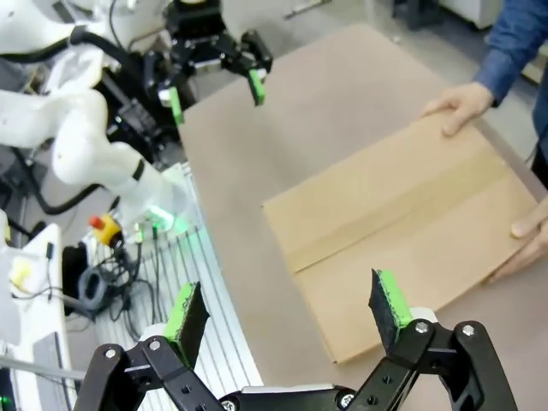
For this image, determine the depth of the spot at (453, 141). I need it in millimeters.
416 millimeters.
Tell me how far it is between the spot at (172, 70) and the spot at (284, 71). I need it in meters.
0.486 meters.
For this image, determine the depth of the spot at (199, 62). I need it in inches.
13.3 inches.
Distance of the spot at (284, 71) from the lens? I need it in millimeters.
754 millimeters.
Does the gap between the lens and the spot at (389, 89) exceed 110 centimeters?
No.
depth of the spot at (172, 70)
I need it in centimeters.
33.2 centimeters.
